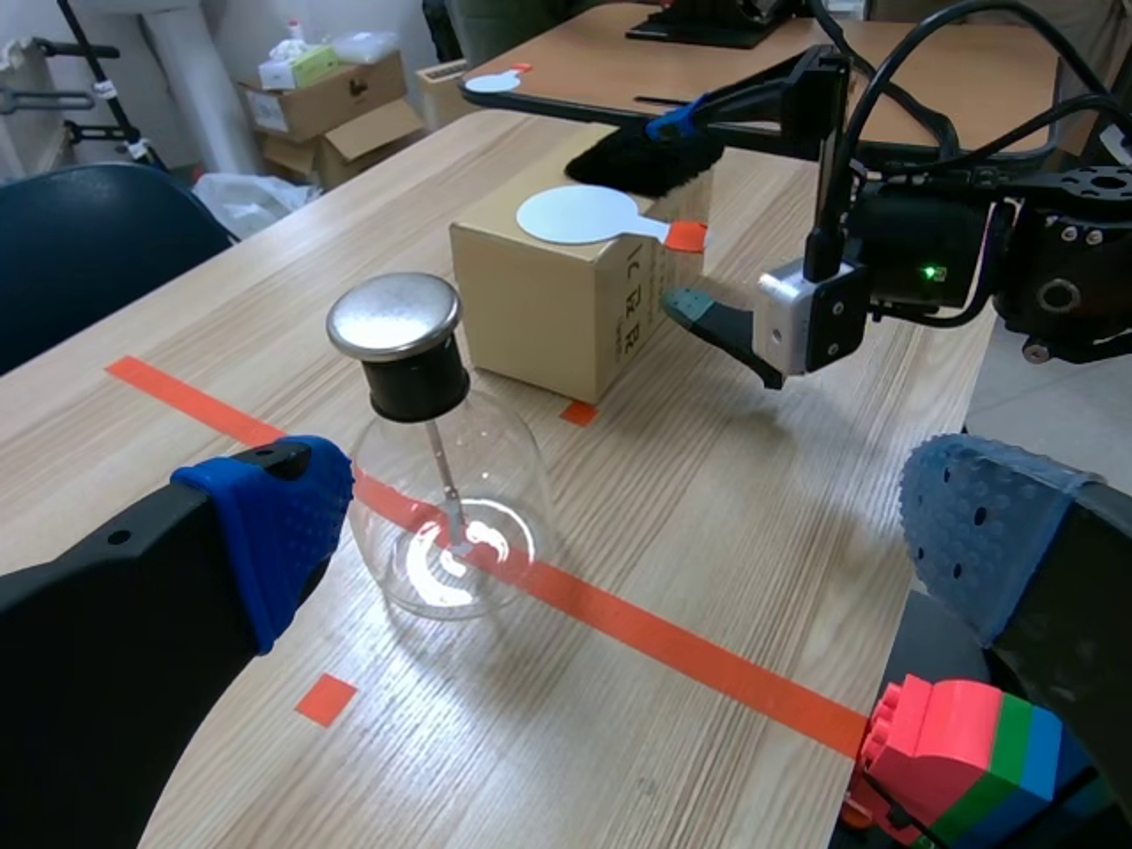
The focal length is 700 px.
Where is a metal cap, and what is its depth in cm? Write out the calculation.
Location: (393, 317)
Edge pixels: (372, 278), (446, 413)
Apparent size = √((446 − 372)² + (413 − 278)²) = 154 px
Physical size ≈ 5.7 cm
Depth = focal length × physical size / apparent size = 700 × 5.7 / 154 = 25.9 cm
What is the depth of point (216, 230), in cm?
63.5
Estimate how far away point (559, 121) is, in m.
0.757
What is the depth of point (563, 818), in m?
0.266
